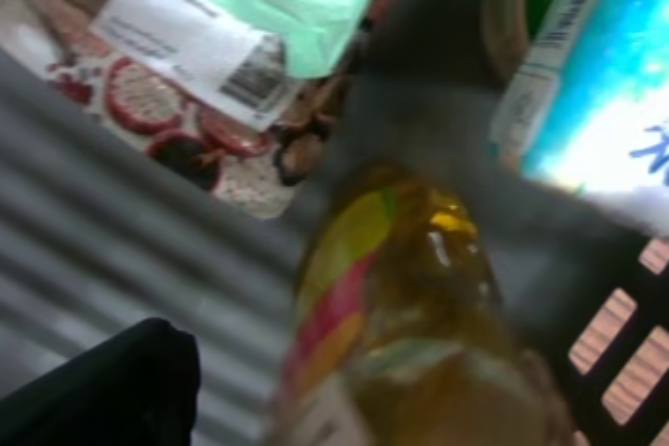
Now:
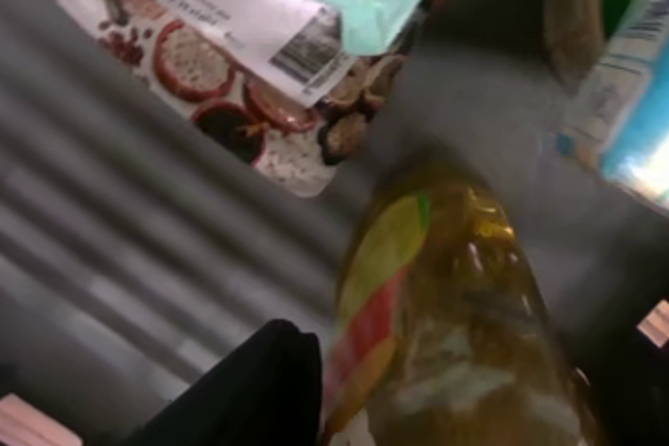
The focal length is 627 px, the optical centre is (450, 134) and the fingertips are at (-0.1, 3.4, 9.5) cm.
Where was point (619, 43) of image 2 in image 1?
[535, 52]
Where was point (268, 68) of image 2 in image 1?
[218, 96]
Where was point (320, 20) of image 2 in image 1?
[264, 47]
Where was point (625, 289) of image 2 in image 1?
[582, 279]
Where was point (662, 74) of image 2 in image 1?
[568, 78]
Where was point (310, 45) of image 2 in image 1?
[257, 71]
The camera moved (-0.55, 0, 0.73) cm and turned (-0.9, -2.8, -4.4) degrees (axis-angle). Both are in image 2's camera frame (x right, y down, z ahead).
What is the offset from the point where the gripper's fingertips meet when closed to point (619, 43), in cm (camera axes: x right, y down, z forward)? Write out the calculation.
Match in image 1: (535, 52)
Lens distortion: small
Without the rotation = (535, 52) rotated by (0.9, 2.8, 4.4) degrees = (573, 49)
Disparity in x = 573 - 619 = -46 px
Pixels from centre = 573 - 450 = 123 px
Depth = (focal length * move right - pixels from centre * move ahead) / disparity = (627 * (-0.55) - 123 * 0.73) / (-46) = (-344.85 - 89.79) / (-46) = -434.64 / (-46) = 9.4 cm
Right of the camera = (x - centre x) * depth / focal length = (619 - 450) * 9.4 / 627 = 2.5 cm
Down from the camera = (y - centre y) * depth / focal length = (43 - 134) * 9.4 / 627 = -1.4 cm
Offset = (right, down, depth) - fingertips = (2.5, -1.4, 9.4) - (-0.1, 3.4, 9.5) = (2.6, -4.8, -0.1) cm
Would closing now pinch that exact spot? no
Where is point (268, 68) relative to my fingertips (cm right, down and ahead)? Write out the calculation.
Match in image 1: (218, 96)
Lens distortion: small, but the parallax is too slight for a reliable depth
Estimated depth: about 15.5 cm
Right of the camera = (x - centre x) * depth / focal length = (268 - 450) * 15.5 / 627 = -4.5 cm
Down from the camera = (y - centre y) * depth / focal length = (68 - 134) * 15.5 / 627 = -1.6 cm
Offset = (right, down, depth) - fingertips = (-4.5, -1.6, 15.5) - (-0.1, 3.4, 9.5) = (-4.4, -5.0, 6.0) cm
Would closing now pinch that exact spot? no
